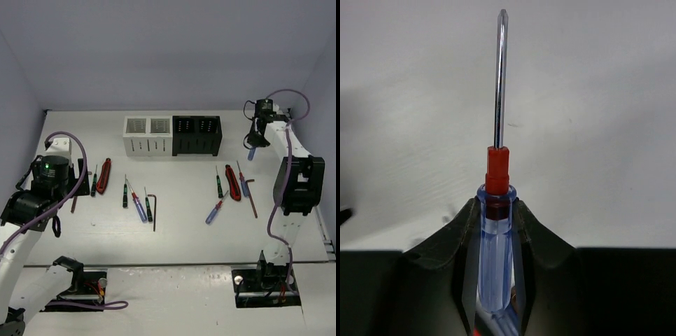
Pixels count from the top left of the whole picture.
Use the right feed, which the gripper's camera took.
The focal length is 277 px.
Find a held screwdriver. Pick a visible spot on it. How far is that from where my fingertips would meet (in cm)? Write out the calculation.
Where the fingertips would meet: at (495, 205), depth ≈ 14.9 cm
Held screwdriver: at (498, 175), depth ≈ 14.1 cm
Forward = object depth − fingertip depth = 14.1 − 14.9 = -0.8 cm
Right of the fingertips ≈ 0.1 cm
Down from the fingertips ≈ -1.6 cm
Total distance = √(forward² + right² + down²) = √((-0.8)² + 0.1² + (-1.6)²) = 1.8 cm
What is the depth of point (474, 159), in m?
0.236
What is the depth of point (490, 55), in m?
0.217
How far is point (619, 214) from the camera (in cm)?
24.8
